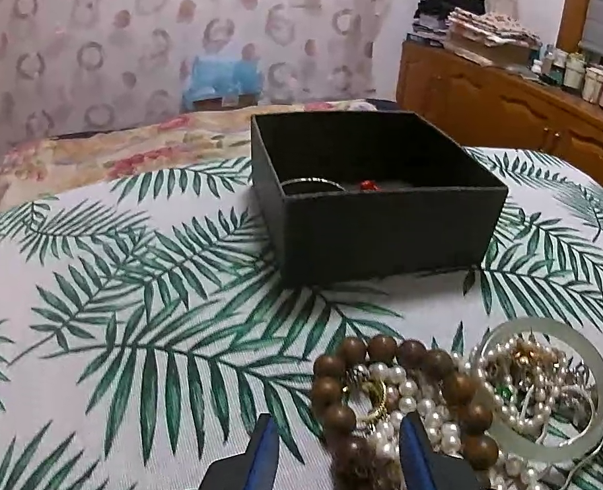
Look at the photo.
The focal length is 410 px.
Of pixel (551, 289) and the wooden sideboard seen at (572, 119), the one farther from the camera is the wooden sideboard seen at (572, 119).
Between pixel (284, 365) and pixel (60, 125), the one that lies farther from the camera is pixel (60, 125).
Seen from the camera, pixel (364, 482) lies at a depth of 12.7 centimeters.
